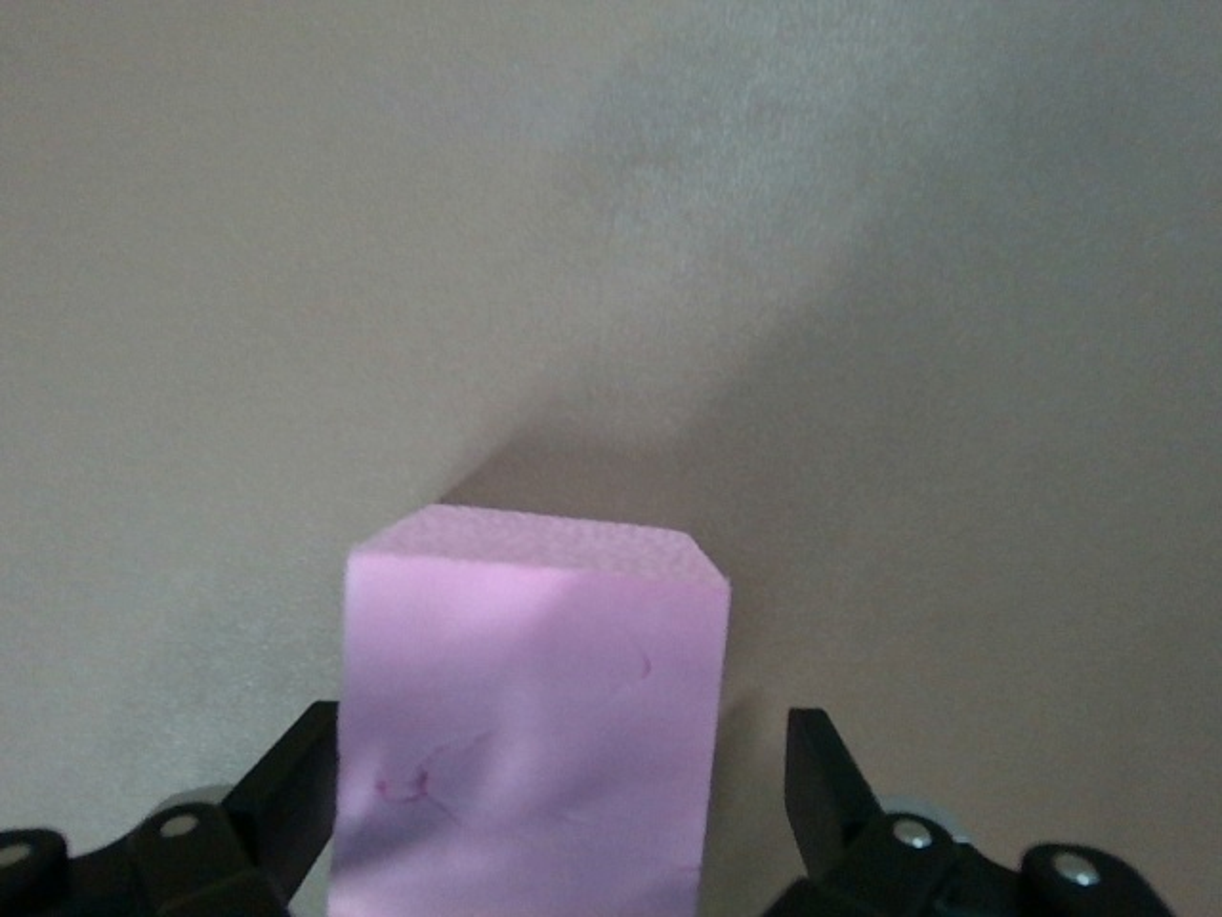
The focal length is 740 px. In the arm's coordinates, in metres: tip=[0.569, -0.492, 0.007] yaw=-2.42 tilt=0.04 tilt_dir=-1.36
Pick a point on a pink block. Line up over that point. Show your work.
Pink block: at (531, 658)
Spot straight below the gripper: (570, 746)
Gap right in the picture ≈ -0.003 m
Gap up in the picture ≈ 0.036 m
Picture right, in the arm's axes = (cos(yaw), sin(yaw)) = (cos(-2.42), sin(-2.42)) = (-0.751, -0.661)
Picture up, in the arm's axes = (-sin(yaw), cos(yaw)) = (0.661, -0.751)
Move = gap right × picture right + gap up × picture up = -0.003 × (-0.751, -0.661) + 0.036 × (0.661, -0.751) = (0.026, -0.025) m
Target = tip + move = (0.569, -0.492) + (0.026, -0.025) = (0.595, -0.517) m
Distance to move = √(0.026² + (-0.025)²) = 0.036 m
Lined up to begin with (within 0.02 m)? 0.036 ≥ 0.02, so no
